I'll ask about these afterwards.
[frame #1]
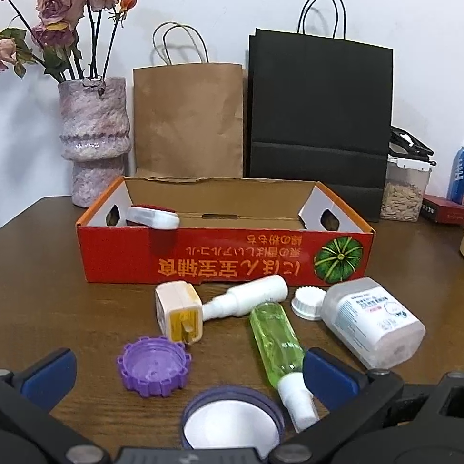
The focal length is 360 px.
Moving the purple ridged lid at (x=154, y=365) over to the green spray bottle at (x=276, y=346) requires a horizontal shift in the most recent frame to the right.
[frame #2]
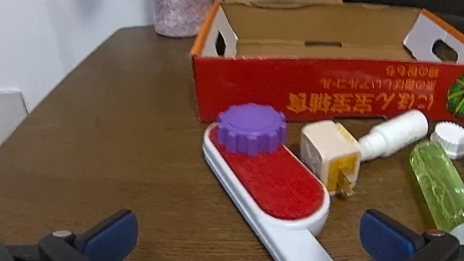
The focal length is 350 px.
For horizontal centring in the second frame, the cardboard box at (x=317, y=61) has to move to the left.
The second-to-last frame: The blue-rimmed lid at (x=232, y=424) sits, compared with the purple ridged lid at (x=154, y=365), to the right in the photo.
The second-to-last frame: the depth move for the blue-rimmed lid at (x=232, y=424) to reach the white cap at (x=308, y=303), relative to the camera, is farther
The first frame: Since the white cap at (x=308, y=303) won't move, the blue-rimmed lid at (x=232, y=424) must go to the right in the image to meet it.
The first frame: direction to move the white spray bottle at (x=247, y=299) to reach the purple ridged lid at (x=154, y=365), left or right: left
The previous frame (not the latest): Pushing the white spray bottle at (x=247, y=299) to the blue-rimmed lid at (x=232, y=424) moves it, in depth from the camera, closer
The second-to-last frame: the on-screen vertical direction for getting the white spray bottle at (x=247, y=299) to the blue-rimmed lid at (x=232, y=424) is down
